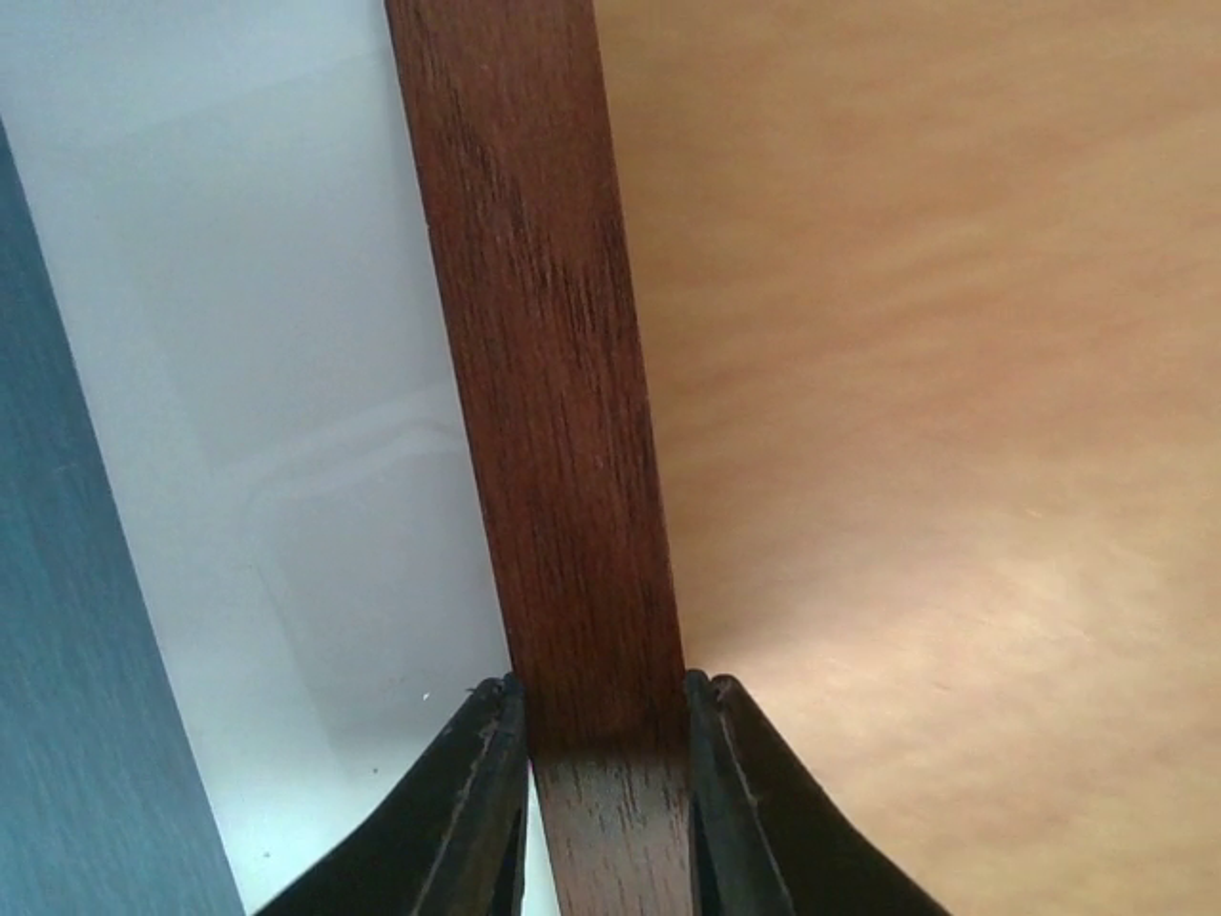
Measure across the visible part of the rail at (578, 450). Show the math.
True size ≈ 2.1 cm
Edge pixels: (476, 467), (653, 439)
Size in pixels = √((653 − 476)² + (467 − 439)²) = 179 px
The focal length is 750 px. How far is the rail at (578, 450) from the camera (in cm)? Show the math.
Distance = focal length × true size ÷ size in pixels = 750 × 2.1 ÷ 179 = 8.8 cm
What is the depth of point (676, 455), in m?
0.100
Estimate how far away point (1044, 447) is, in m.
0.098
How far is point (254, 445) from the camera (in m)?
0.095
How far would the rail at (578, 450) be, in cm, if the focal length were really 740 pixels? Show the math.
Distance = focal length × true size ÷ size in pixels = 740 × 2.1 ÷ 179 = 8.7 cm
